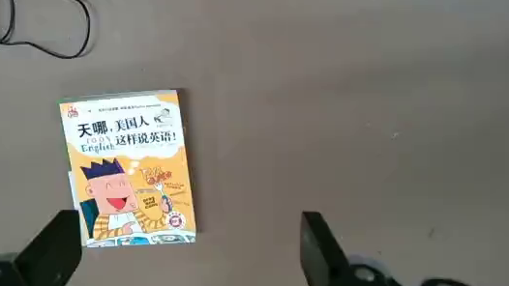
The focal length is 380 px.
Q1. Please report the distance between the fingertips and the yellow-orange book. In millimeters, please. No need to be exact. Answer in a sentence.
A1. The gap from the gripper tips to the yellow-orange book is around 421 millimeters.

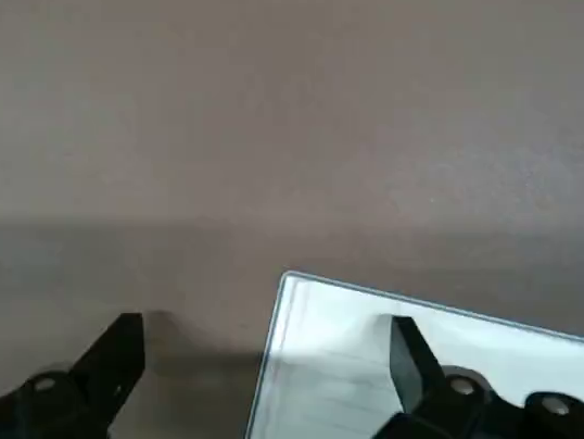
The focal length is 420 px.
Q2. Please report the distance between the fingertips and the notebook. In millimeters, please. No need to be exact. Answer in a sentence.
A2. The gap from the gripper tips to the notebook is around 30 millimeters.

